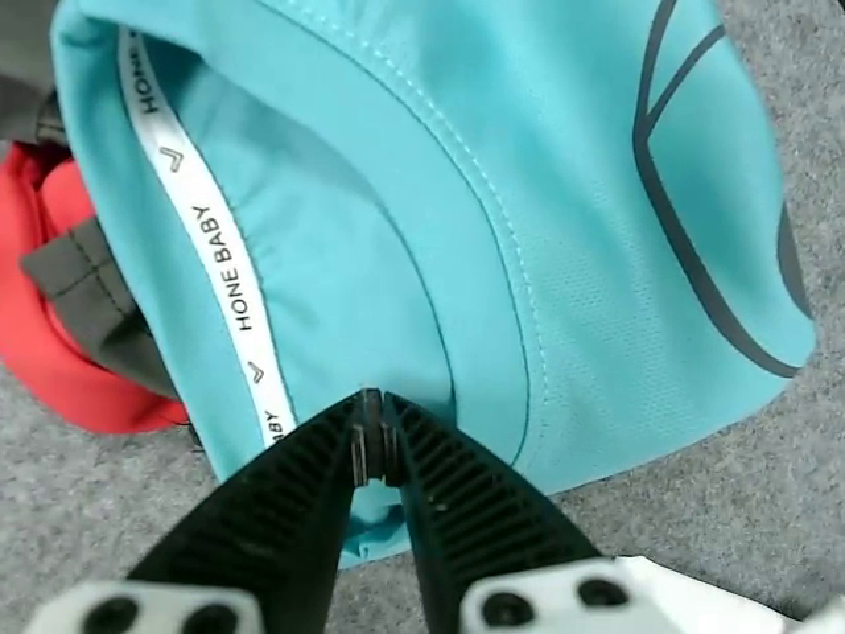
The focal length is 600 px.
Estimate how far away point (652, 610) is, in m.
0.073
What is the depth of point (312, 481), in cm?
10.0
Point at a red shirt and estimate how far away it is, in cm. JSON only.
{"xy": [71, 357], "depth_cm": 15.8}
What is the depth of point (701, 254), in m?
0.149
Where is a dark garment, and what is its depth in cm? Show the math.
Location: (94, 278)
Opposite edges: (71, 338), (138, 306)
Apparent size = √((138 − 71)² + (338 − 306)²) = 74 px
Real size ≈ 1.8 cm
Depth = focal length × real size / apparent size = 600 × 1.8 / 74 = 14.6 cm
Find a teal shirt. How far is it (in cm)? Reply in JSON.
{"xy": [528, 239], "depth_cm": 14.3}
